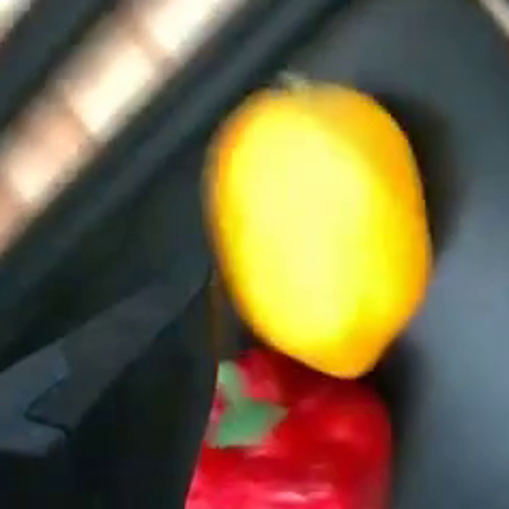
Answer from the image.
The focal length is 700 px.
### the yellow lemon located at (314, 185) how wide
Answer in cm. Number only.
5.6

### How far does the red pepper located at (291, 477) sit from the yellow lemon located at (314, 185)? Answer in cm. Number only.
7.8

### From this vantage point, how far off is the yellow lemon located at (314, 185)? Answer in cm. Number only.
16.7

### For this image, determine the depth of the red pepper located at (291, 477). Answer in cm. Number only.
18.0

